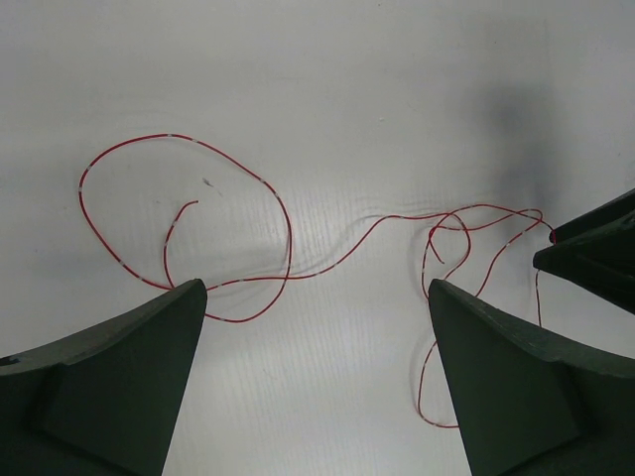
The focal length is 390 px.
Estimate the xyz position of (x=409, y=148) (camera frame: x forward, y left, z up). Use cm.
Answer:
(29.7, -6.8, 7.3)

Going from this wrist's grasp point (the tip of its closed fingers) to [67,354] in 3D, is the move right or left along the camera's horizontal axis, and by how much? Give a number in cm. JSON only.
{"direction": "left", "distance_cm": 4.9}

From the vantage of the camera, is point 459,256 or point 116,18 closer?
point 116,18

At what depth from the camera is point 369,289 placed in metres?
0.293

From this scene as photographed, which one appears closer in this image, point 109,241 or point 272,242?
point 109,241

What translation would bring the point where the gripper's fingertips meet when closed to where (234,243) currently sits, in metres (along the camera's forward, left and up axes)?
(0.110, 0.055, 0.018)

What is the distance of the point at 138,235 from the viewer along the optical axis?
24.1 cm

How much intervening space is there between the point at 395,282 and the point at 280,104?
0.154m

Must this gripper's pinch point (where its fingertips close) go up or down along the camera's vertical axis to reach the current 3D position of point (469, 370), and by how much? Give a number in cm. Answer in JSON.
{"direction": "down", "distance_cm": 1.9}

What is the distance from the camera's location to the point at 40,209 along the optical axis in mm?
223

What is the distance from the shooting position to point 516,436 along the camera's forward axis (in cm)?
8.4

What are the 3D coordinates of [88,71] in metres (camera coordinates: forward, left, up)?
(0.227, 0.136, 0.102)

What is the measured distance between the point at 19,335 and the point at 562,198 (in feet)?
1.392

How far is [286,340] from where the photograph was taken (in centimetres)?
27.4

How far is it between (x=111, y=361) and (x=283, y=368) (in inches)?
7.94

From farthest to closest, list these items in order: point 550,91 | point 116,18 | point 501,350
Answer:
point 550,91
point 116,18
point 501,350

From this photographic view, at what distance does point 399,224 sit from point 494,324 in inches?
8.05

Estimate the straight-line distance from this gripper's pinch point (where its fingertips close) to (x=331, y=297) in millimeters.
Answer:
136

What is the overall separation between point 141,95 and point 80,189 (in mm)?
68

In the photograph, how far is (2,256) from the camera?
218 mm

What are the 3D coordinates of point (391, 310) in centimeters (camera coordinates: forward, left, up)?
(30.0, -5.5, -5.1)

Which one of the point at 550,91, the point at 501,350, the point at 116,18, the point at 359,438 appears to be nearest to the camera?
the point at 501,350

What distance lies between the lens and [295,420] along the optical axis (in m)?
0.280

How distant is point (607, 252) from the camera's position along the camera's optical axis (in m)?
0.259

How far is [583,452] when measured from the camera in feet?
0.213

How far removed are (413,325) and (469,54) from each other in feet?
0.728
